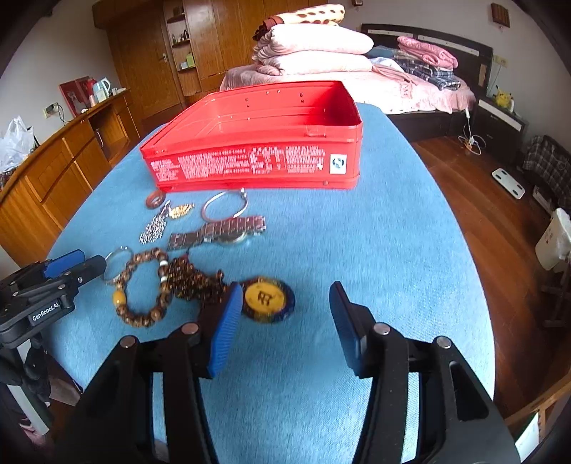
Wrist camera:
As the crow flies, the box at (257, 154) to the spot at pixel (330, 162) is 7 cm.
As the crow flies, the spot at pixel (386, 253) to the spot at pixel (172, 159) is 23 cm.
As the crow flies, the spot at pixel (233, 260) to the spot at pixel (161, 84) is 402 cm.
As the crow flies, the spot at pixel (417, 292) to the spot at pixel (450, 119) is 189 cm.
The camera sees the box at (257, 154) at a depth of 19 cm.
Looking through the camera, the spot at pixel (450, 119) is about 121 cm away.
